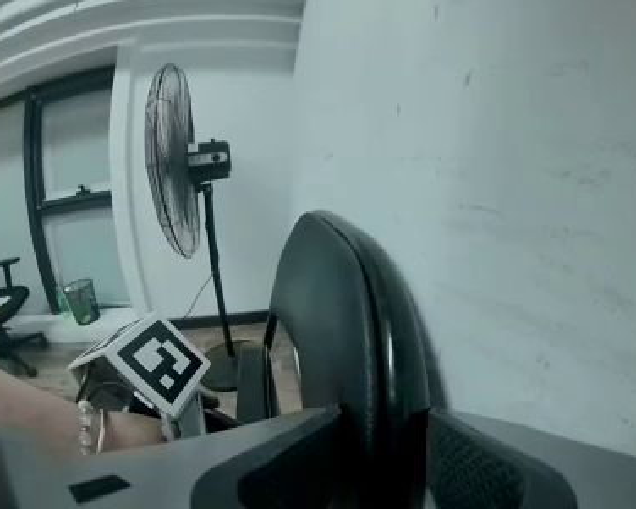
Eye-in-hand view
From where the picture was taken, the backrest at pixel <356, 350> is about 11.3 cm away.
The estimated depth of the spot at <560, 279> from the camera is 4.6 cm.
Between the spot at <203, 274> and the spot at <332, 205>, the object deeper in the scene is the spot at <203, 274>.
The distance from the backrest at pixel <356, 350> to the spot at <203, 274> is 167.8 cm.
